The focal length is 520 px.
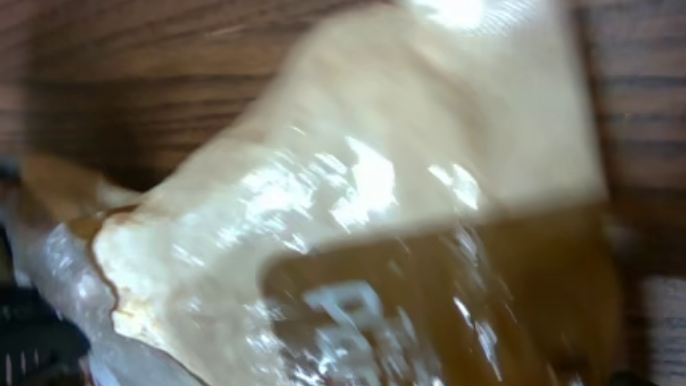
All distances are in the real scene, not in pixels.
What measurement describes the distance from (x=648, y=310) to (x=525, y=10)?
2.73 inches

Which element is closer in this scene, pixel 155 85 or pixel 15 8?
pixel 155 85

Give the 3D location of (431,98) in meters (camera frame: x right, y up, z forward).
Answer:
(0.018, 0.020, 0.107)

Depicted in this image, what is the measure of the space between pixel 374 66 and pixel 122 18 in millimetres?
95

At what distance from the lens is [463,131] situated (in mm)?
105

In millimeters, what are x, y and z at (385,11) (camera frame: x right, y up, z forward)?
(10, 41, 118)

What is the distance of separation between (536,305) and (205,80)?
11.0 cm

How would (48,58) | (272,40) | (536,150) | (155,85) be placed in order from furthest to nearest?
(48,58) > (155,85) > (272,40) > (536,150)

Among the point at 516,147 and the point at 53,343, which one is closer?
the point at 516,147

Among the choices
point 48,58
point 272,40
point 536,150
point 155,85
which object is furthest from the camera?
point 48,58

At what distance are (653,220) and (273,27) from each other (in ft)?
0.33

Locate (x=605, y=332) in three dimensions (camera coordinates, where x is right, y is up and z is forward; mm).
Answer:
(57, -30, 110)

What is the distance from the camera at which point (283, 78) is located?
0.14 m

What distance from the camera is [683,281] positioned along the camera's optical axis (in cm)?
10.5

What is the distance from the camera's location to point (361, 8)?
0.402 feet

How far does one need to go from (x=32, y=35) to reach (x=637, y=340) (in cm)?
21.5

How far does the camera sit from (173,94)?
16.4cm

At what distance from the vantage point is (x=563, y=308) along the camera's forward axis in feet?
0.35

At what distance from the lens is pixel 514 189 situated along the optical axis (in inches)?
4.09

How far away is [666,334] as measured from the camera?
0.11 metres

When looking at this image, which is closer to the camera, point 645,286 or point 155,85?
point 645,286

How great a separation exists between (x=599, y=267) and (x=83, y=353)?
0.533ft

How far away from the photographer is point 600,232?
10.7 centimetres
